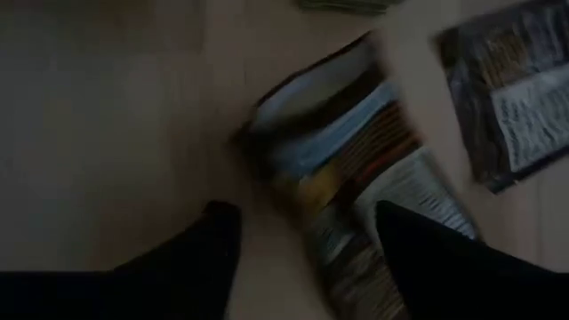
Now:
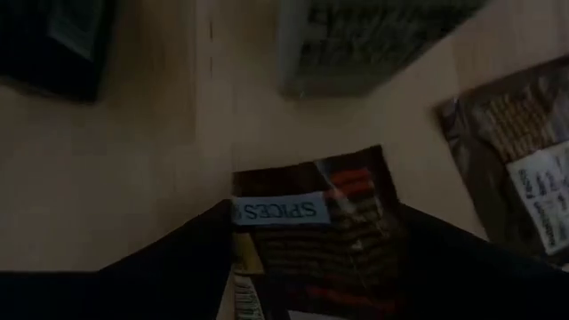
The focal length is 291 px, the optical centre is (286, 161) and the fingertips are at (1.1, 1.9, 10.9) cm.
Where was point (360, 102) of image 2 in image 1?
[373, 22]
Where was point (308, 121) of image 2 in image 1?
[321, 37]
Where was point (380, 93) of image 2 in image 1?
[392, 14]
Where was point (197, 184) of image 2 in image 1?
[211, 98]
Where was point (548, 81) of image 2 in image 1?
[532, 17]
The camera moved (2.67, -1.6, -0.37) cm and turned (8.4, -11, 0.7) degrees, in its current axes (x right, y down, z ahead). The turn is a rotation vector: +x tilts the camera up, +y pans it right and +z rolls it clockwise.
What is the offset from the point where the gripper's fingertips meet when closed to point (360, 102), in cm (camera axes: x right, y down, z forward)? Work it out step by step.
Same point in image 1: (373, 22)
Lens distortion: small
With the camera's turn undone = (373, 22) rotated by (-8.4, 11, -0.7) degrees = (430, 62)
Shift in x = 430 - 360 = 70 px
Pixels from centre = 430 - 286 = 144 px
Depth = (focal length · move right - pixels from centre · move ahead) / shift = (291 · 2.67 - 144 · (-0.37)) / 70 = (776.97 - (-53.28)) / 70 = 830.25 / 70 = 11.9 cm
Right of the camera = (x - centre x) · depth / focal length = (360 - 286) · 11.9 / 291 = 3.0 cm
Down from the camera = (y - centre y) · depth / focal length = (102 - 161) · 11.9 / 291 = -2.4 cm
From the fingertips = (right, down, depth) - fingertips = (3.0, -2.4, 11.9) - (1.1, 1.9, 10.9) = (1.9, -4.3, 1.0) cm
Between the fingers? no
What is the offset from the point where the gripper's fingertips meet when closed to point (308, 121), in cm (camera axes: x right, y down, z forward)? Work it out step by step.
Same point in image 1: (321, 37)
Lens distortion: small
With the camera's turn undone = (321, 37) rotated by (-8.4, 11, -0.7) degrees = (375, 80)
Shift in x = 375 - 308 = 67 px
Pixels from centre = 375 - 286 = 89 px
Depth = (focal length · move right - pixels from centre · move ahead) / shift = (291 · 2.67 - 89 · (-0.37)) / 67 = (776.97 - (-32.93)) / 67 = 809.9 / 67 = 12.1 cm
Right of the camera = (x - centre x) · depth / focal length = (308 - 286) · 12.1 / 291 = 0.9 cm
Down from the camera = (y - centre y) · depth / focal length = (121 - 161) · 12.1 / 291 = -1.7 cm
From the fingertips = (right, down, depth) - fingertips = (0.9, -1.7, 12.1) - (1.1, 1.9, 10.9) = (-0.2, -3.6, 1.2) cm
Between the fingers? no
